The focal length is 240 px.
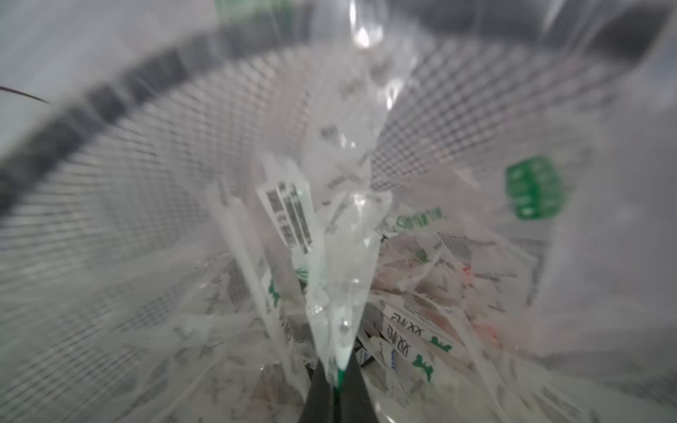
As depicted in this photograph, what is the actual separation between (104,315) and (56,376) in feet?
0.072

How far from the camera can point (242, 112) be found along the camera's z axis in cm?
6.1

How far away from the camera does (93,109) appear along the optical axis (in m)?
0.056

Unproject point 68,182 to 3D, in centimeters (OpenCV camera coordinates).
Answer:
(-6.9, -0.8, 6.0)

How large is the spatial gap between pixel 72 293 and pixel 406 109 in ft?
0.354

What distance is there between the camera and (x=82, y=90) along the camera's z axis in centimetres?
5.3

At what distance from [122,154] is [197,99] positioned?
0.97 inches

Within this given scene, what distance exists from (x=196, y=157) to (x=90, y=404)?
0.328ft

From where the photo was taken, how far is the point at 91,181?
2.44 inches

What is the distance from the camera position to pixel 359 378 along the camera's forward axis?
0.230ft

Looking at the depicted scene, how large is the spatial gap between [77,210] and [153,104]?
0.035 m

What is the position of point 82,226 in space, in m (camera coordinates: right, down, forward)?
(-0.071, 0.003, 0.066)

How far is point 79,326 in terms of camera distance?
0.255 ft

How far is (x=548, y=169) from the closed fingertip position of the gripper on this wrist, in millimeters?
87

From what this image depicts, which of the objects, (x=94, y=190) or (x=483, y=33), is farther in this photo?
(x=94, y=190)

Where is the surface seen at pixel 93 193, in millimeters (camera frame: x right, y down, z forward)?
(-65, -5, 64)

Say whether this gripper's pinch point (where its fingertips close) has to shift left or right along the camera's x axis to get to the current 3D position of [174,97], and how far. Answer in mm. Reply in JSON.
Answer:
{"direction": "left", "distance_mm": 40}

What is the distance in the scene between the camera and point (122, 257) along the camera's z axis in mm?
76

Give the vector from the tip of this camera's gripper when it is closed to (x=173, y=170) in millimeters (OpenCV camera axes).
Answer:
(-47, -62, -27)

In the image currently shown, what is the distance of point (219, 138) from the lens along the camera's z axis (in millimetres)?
65

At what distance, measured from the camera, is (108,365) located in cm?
9.1
